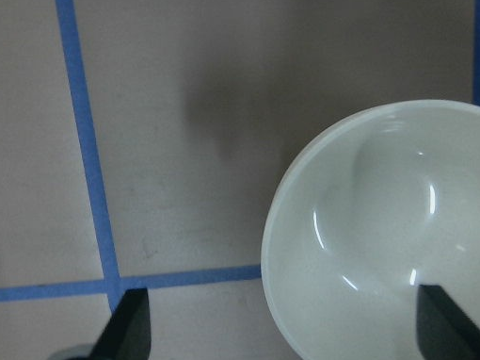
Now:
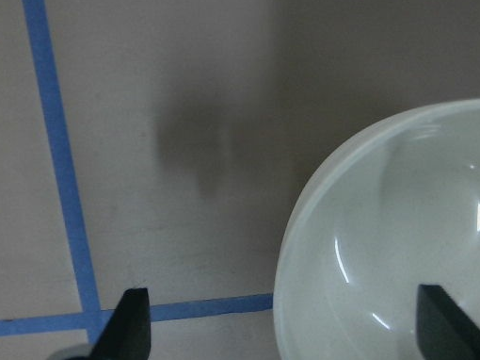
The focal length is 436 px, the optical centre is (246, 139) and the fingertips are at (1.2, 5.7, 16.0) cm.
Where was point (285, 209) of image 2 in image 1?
[273, 191]
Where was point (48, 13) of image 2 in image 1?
[79, 28]
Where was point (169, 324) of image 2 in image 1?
[177, 290]
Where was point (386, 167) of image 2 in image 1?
[357, 155]
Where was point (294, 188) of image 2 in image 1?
[280, 173]
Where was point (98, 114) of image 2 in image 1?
[119, 111]
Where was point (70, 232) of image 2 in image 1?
[94, 210]
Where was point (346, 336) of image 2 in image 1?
[324, 299]
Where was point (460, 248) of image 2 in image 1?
[420, 225]
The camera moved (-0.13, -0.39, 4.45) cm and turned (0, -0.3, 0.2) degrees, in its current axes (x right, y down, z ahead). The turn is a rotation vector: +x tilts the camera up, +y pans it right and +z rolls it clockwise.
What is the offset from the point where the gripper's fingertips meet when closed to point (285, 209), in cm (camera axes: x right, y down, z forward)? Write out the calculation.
Same point in image 1: (273, 191)
Lens distortion: small
With the camera's turn undone = (273, 191) rotated by (0, 0.3, -0.2) degrees = (275, 191)
Shift in y = 191 - 209 = -18 px
Pixels from centre = 191 - 139 = 52 px
Depth = (focal length · move down - pixels from centre · move ahead) / shift = (436 · (-0.39) - 52 · 4.45) / (-18) = (-170.04 - 231.4) / (-18) = -401.44 / (-18) = 22.3 cm
Right of the camera = (x - centre x) · depth / focal length = (285 - 246) · 22.3 / 436 = 2.0 cm
Down from the camera = (y - centre y) · depth / focal length = (209 - 139) · 22.3 / 436 = 3.6 cm
Offset = (right, down, depth) - fingertips = (2.0, 3.6, 22.3) - (1.2, 5.7, 16.0) = (0.8, -2.1, 6.3) cm
Is that point where the fingertips would close? no
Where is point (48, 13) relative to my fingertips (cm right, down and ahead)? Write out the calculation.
Same point in image 1: (79, 28)
Lens distortion: small
With the camera's turn undone = (79, 28) rotated by (0, 0.3, -0.2) degrees = (81, 29)
Shift in x = 81 - 48 = 33 px
Pixels from centre = 81 - 246 = -165 px
Depth = (focal length · move right - pixels from centre · move ahead) / shift = (436 · (-0.13) - (-165) · 4.45) / 33 = (-56.68 - (-734.25)) / 33 = 677.57 / 33 = 20.5 cm
Right of the camera = (x - centre x) · depth / focal length = (48 - 246) · 20.5 / 436 = -9.3 cm
Down from the camera = (y - centre y) · depth / focal length = (13 - 139) · 20.5 / 436 = -5.9 cm
Offset = (right, down, depth) - fingertips = (-9.3, -5.9, 20.5) - (1.2, 5.7, 16.0) = (-10.5, -11.6, 4.5) cm
Is that point where the fingertips would close? no
